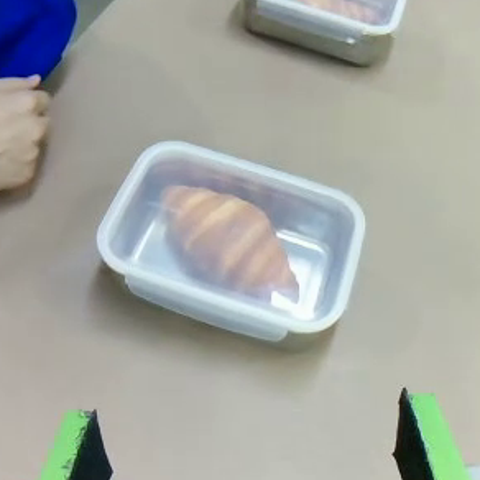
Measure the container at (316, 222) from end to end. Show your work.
Physical size ≈ 19.5 cm
Edge pixels: (113, 205), (352, 282)
Size in pixels = √((352 − 113)² + (282 − 205)²) = 251 px
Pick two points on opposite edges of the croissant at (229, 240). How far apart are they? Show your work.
Physical size ≈ 10.7 cm
Edge pixels: (168, 219), (289, 262)
Size in pixels = √((289 − 168)² + (262 − 219)²) = 128 px
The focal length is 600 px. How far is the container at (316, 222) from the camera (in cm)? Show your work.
Depth = focal length × physical size ÷ size in pixels = 600 × 19.5 ÷ 251 = 46.6 cm
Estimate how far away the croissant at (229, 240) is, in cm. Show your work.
Depth = focal length × physical size ÷ size in pixels = 600 × 10.7 ÷ 128 = 50.2 cm
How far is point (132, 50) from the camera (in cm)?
64.6
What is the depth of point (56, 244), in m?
0.497
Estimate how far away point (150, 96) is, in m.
0.607
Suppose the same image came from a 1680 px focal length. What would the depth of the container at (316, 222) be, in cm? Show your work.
Depth = focal length × physical size ÷ size in pixels = 1680 × 19.5 ÷ 251 = 130.5 cm
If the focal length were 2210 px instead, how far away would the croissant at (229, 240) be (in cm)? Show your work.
Depth = focal length × physical size ÷ size in pixels = 2210 × 10.7 ÷ 128 = 184.7 cm
